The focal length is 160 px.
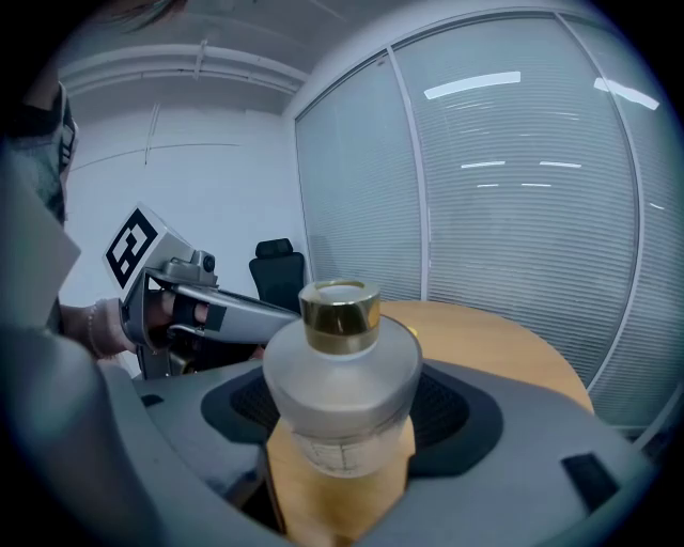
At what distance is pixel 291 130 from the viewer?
49.91 inches

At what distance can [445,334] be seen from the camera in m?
0.51

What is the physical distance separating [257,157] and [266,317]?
6.095 ft

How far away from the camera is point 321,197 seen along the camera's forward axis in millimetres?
1243

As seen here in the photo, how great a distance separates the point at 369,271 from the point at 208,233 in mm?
1401

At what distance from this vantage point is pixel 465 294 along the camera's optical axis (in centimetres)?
69.4

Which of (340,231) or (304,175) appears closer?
(340,231)

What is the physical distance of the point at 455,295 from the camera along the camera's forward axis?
0.73 meters

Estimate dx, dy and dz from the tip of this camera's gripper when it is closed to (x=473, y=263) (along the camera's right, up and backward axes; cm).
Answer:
(62.2, 11.7, -53.1)

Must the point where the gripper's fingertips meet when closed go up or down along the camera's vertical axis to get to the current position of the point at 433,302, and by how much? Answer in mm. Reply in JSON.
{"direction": "down", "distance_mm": 85}

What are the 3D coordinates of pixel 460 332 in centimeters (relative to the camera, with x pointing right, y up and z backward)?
(43.0, -20.8, -50.2)

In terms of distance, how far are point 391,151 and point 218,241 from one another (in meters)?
1.51

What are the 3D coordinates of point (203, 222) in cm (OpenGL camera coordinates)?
(-122.0, 47.1, -109.5)

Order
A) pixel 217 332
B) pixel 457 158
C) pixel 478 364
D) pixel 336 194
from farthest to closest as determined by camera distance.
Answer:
pixel 336 194 → pixel 457 158 → pixel 478 364 → pixel 217 332

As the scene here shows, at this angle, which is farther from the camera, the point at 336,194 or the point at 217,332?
the point at 336,194

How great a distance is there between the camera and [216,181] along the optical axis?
1092 millimetres

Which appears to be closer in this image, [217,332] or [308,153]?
[217,332]

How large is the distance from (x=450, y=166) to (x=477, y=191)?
0.580ft

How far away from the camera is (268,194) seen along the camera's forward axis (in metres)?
1.41

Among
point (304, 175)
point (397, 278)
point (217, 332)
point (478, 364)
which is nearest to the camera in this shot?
point (217, 332)

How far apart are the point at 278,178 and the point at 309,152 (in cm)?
44.2

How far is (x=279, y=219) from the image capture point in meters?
1.51

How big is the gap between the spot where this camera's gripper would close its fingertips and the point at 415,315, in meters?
0.68

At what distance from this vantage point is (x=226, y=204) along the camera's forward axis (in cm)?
118.7

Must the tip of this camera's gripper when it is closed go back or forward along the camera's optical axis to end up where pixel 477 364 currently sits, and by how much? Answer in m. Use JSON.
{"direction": "forward", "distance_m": 0.238}

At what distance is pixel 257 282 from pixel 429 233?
1443mm

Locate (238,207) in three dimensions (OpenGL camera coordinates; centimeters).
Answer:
(-97.0, 63.8, -126.2)
